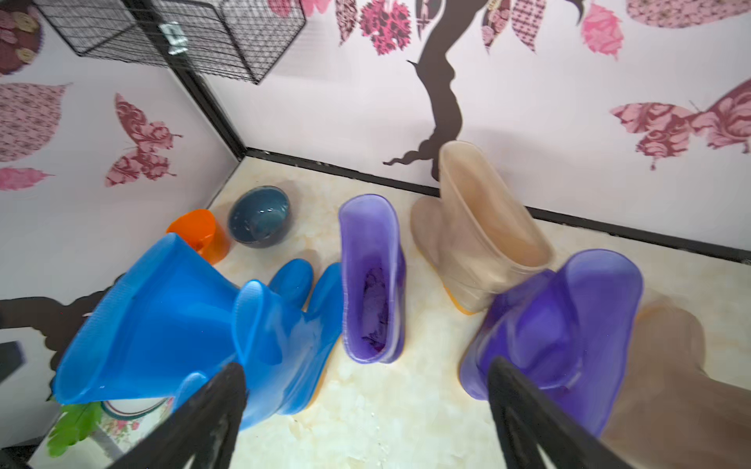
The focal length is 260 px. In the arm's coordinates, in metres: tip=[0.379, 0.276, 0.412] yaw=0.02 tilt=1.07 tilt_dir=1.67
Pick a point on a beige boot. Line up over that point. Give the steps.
Beige boot: pixel (478, 237)
Where the gripper would land: (402, 410)
Error right in the image ~ 0.096 m
Error up in the image ~ 0.134 m
Image right, in the arm's axes = (cos(yaw), sin(yaw)) = (cos(0.02), sin(0.02)) = (1.000, 0.020)
Image up, in the arm's axes = (-sin(yaw), cos(yaw)) = (-0.020, 1.000)
Move = error right * image right + error up * image up = 0.096 * (1.000, 0.020) + 0.134 * (-0.020, 1.000) = (0.093, 0.136) m
Target = tip + move = (0.379, 0.276) + (0.093, 0.136) = (0.472, 0.412) m
Length of the move = sqrt(0.093**2 + 0.136**2) = 0.165 m
Lined up already (within 0.02 m)? 0.165 >= 0.02, so no
